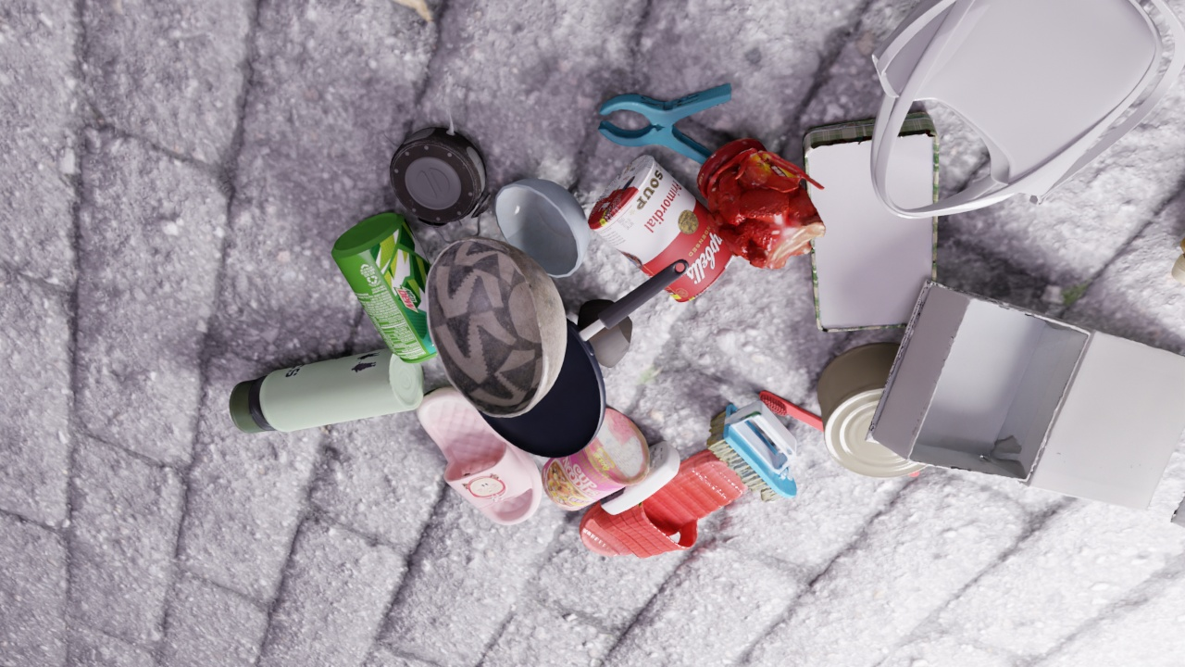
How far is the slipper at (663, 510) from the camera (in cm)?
104.9
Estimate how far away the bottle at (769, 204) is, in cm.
74.6
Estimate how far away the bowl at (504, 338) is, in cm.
83.2
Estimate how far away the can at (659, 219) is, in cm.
80.2
